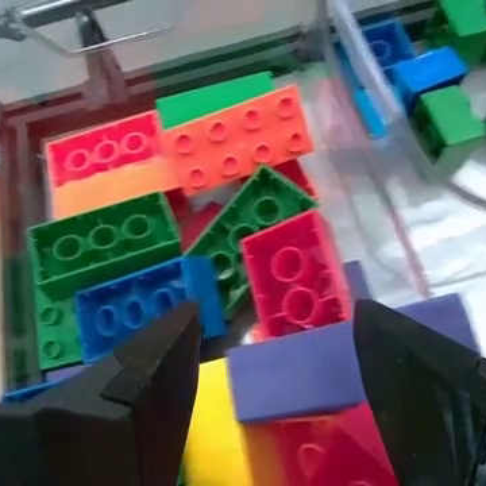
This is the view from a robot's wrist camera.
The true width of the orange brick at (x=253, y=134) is 1.2 in.
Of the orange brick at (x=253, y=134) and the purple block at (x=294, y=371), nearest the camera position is the purple block.
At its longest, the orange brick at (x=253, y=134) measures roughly 2.6 in.
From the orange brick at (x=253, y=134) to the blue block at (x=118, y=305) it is 3.9 in.
